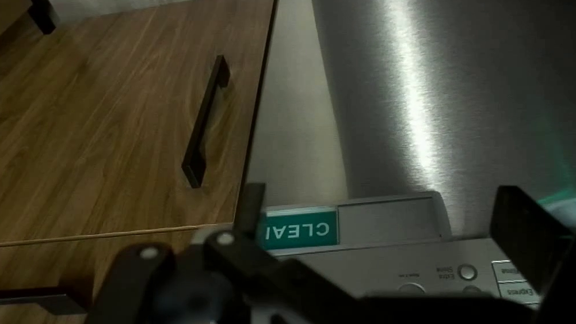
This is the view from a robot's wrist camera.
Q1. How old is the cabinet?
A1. The photo can't show the cabinet's age.

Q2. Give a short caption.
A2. Gripper near an appliance and wooden cabinet

Q3. Which sits further from the lens, the round button at (x=468, y=272) or point (x=290, y=307)?
A3. the round button at (x=468, y=272)

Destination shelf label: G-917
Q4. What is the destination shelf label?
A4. G-917

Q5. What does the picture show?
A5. A gripper is in front of an appliance's control panel, beside wood-grained cabinetry with black handles and a shiny metallic surface.

Q6. What is the depth value of the wood-grained cabinet at (x=100, y=120)?
A6. 23.6 inches

